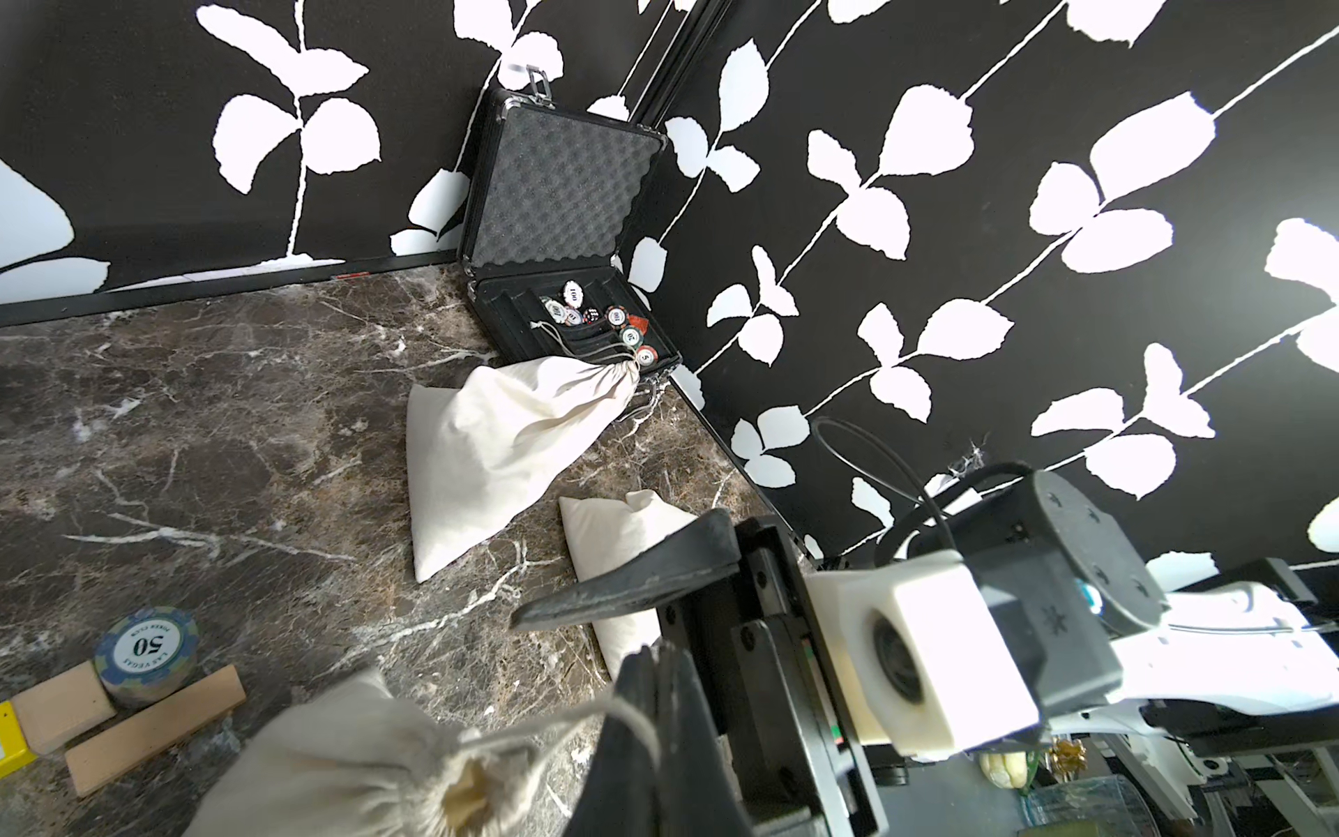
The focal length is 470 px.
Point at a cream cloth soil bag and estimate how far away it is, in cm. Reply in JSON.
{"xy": [495, 437], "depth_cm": 44.3}
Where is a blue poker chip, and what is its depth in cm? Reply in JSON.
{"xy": [146, 649], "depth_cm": 26.6}
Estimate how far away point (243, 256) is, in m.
0.487
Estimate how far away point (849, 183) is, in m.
0.644
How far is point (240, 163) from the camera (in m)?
0.417
